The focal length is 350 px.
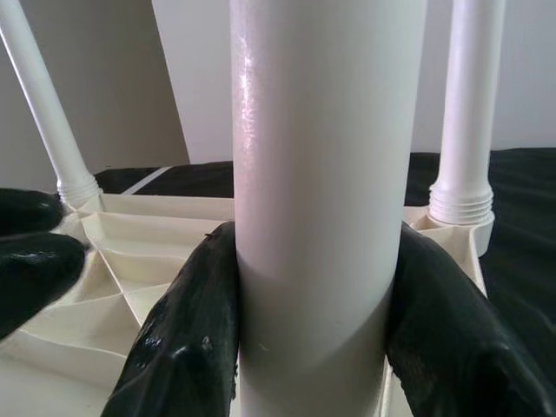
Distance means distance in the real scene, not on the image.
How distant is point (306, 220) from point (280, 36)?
0.103ft

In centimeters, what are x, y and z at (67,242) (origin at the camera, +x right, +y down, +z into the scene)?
(-5.0, 0.9, 8.3)

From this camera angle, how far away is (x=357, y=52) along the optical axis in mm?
57

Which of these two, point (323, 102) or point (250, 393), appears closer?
point (323, 102)

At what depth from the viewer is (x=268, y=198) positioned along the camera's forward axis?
6.4 centimetres

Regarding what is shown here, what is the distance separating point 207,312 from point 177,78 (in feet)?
1.86

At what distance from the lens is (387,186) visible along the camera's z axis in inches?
2.53

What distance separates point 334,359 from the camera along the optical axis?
0.07 m

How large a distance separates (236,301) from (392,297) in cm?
3.2

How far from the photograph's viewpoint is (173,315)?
0.06m

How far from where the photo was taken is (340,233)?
0.06 meters

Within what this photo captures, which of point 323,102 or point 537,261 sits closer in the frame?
point 323,102

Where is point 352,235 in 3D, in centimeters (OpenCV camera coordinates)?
(1.3, 0.6, 6.3)

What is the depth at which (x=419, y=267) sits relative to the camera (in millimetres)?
68

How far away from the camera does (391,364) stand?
70 mm

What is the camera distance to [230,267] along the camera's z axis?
72 mm

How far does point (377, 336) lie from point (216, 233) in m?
0.04

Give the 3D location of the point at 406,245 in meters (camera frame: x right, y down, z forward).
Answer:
(0.027, 0.009, 0.074)

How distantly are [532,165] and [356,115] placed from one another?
472 mm

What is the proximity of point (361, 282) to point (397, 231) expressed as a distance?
0.01 m

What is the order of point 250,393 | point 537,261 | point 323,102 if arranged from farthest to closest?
point 537,261
point 250,393
point 323,102

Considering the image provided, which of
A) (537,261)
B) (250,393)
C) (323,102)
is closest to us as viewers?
(323,102)
